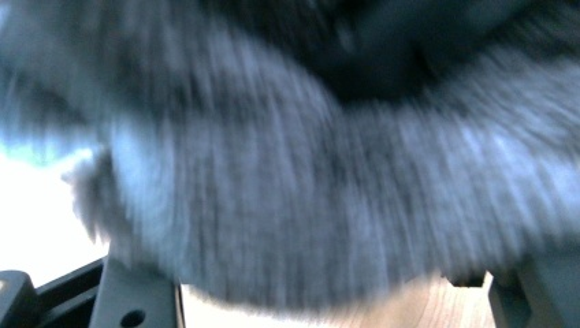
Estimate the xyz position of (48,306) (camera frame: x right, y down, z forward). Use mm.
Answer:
(-55, 32, 67)

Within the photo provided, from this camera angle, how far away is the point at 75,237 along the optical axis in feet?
0.780

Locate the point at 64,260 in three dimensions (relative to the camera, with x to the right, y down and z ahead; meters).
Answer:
(-0.172, 0.074, 0.225)

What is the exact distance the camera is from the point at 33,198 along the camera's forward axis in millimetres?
286

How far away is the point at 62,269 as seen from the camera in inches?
8.67

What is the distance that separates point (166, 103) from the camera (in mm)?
65

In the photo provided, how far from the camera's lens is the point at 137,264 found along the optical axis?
0.064 metres

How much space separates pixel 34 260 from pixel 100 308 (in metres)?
0.252

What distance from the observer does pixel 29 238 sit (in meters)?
0.252

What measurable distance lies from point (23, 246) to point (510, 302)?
329 mm

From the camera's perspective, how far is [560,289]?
5.5cm

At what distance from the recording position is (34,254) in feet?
0.779

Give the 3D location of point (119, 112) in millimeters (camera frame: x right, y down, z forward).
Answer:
(-37, -11, 64)

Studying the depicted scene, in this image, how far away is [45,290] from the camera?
6.7cm
